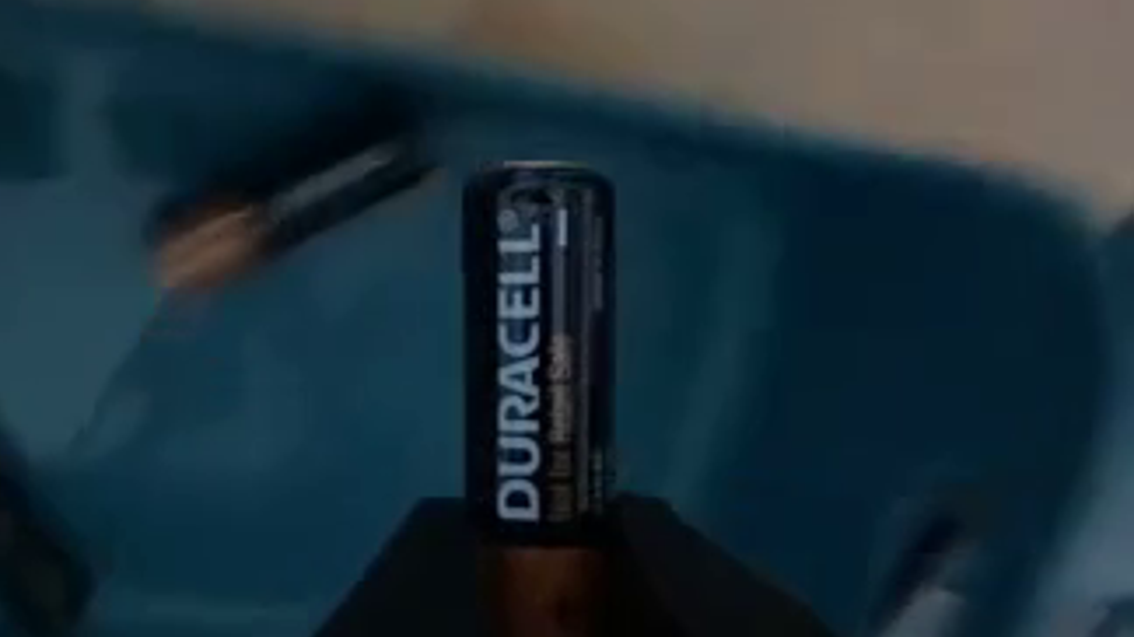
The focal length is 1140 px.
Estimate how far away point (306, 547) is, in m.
0.224
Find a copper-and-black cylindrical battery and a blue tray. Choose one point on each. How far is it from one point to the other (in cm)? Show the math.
Copper-and-black cylindrical battery: pixel (540, 204), depth ~ 9.6 cm
Blue tray: pixel (782, 344), depth ~ 23.0 cm
Difference across the image ~ 6.3 cm
Depth difference = 23.0 - 9.6 = 13.4 cm
Straight-line distance = sqrt(difference across the image**2 + depth difference**2) = sqrt(6.3**2 + 13.4**2) = 14.8 cm
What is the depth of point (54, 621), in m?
0.216
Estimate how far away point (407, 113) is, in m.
0.198
